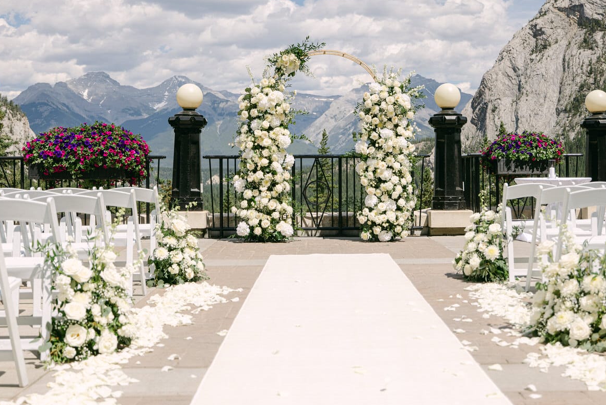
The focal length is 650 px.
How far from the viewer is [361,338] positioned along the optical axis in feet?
13.1

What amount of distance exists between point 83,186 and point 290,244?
120 inches

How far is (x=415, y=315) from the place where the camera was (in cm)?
455

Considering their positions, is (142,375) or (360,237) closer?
(142,375)

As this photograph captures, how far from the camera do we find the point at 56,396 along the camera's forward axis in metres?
2.97

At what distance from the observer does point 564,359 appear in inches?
136

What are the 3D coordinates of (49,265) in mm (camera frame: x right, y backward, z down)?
(-1409, -3637, 349)

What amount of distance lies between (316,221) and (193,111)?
263 cm

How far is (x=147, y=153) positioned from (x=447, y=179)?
4.49 meters

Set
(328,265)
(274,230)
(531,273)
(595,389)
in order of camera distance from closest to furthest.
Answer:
(595,389) < (531,273) < (328,265) < (274,230)

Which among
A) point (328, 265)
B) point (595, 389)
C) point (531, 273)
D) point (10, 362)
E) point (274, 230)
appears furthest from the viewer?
point (274, 230)

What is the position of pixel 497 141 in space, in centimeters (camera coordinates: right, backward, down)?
(300, -989, -95)

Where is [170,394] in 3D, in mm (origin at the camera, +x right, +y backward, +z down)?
(-616, -3029, 890)

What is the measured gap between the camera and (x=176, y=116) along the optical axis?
31.9 ft

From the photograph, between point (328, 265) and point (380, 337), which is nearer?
point (380, 337)

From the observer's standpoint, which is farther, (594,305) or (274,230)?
(274,230)

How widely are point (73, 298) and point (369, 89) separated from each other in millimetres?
6352

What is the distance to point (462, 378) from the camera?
317 centimetres

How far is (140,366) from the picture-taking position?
3.50 metres

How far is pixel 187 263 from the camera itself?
5852mm

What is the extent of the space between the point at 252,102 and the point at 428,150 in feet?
221

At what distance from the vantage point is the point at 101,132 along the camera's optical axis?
8.95m

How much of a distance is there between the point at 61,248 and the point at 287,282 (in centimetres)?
265
